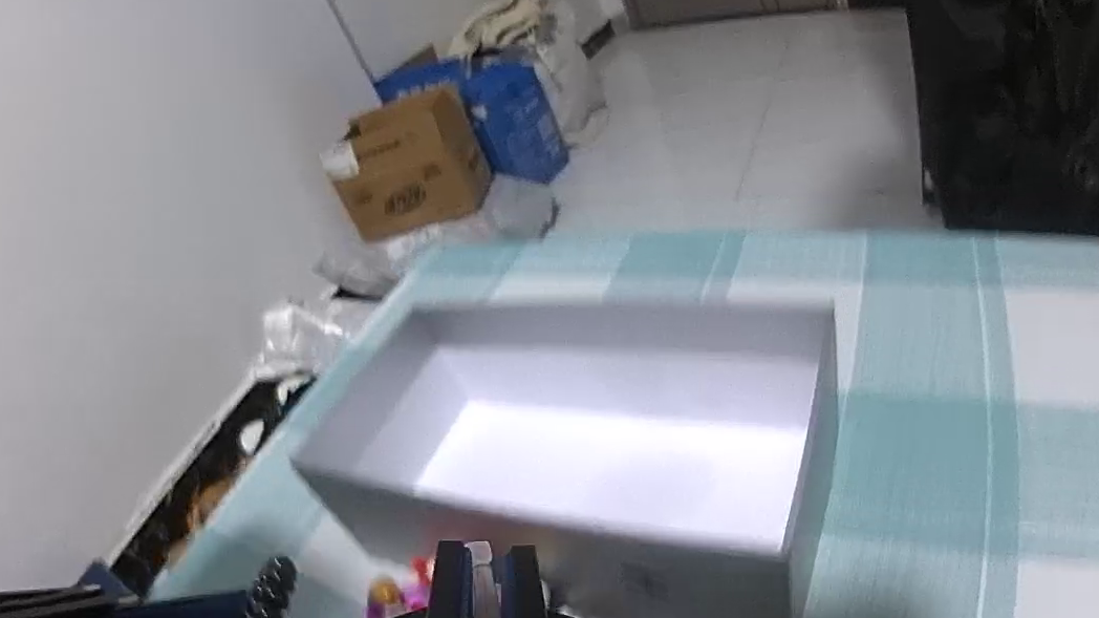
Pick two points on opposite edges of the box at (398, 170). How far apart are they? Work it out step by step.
Physical size ≈ 28.9 cm
Endpoints: (340, 196), (476, 138)
Size in the image = √((476 − 340)² + (196 − 138)²) = 148 px
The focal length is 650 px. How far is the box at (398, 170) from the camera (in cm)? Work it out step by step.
Depth = focal length × physical size ÷ size in the image = 650 × 28.9 ÷ 148 = 126.9 cm
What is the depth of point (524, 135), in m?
1.360
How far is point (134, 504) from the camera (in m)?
1.014
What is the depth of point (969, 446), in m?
0.191
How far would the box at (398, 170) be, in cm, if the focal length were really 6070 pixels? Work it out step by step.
Depth = focal length × physical size ÷ size in the image = 6070 × 28.9 ÷ 148 = 1185.3 cm
